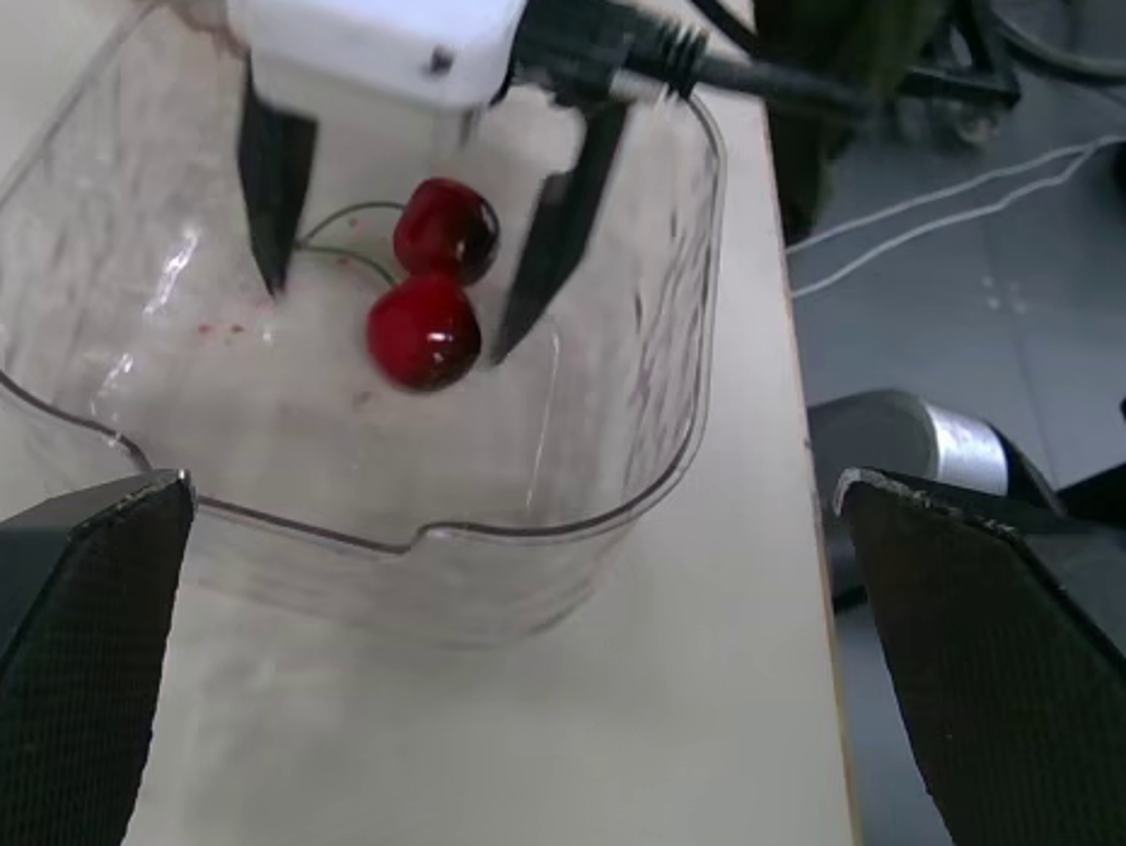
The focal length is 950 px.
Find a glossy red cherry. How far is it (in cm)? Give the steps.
Location: (421, 327)
Edge pixels: (399, 286), (448, 384)
Span in pixels = √((448 - 399)² + (384 - 286)²) = 110 px
True span ≈ 2.9 cm
Depth = focal length · true span / span in pixels = 950 · 2.9 / 110 = 25.0 cm
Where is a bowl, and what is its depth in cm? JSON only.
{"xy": [298, 416], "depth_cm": 25.9}
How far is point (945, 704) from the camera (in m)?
0.08
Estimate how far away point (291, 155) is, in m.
0.22
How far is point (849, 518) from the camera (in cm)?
10.0
